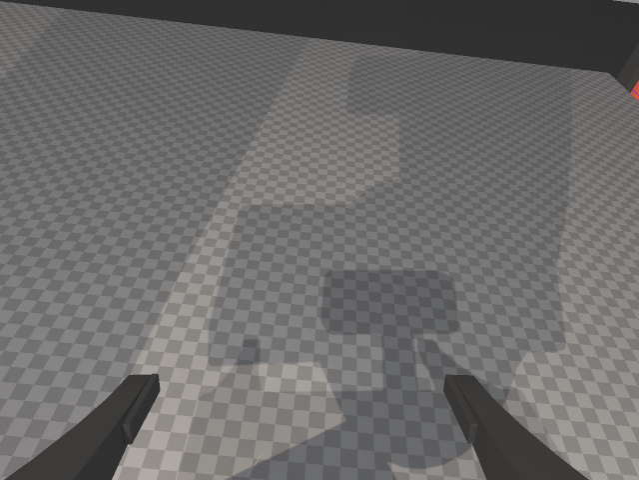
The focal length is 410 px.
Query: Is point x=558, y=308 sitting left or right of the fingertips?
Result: right
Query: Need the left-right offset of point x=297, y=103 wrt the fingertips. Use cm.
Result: 1.3 centimeters left
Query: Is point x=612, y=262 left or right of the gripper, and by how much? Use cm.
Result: 24.8 centimeters right
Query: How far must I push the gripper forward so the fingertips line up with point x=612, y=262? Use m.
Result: 0.205 meters
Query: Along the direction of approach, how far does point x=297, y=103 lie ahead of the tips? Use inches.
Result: 15.8 inches
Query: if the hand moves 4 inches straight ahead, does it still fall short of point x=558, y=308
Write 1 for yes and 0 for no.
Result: 1
